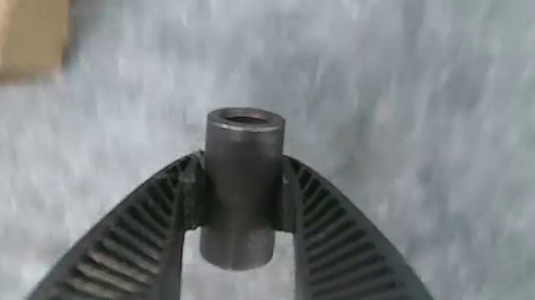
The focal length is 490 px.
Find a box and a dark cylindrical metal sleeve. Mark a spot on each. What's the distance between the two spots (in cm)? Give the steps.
Box: pixel (0, 30), depth ≈ 11.9 cm
Dark cylindrical metal sleeve: pixel (244, 154), depth ≈ 11.1 cm
Difference across the image ≈ 6.5 cm
Depth difference = 11.9 - 11.1 = 0.8 cm
Total distance = √(difference across the image² + depth difference²) = √(6.5² + 0.8²) = 6.5 cm
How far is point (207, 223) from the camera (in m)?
0.117
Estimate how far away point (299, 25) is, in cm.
15.0
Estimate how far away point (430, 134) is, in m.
0.150
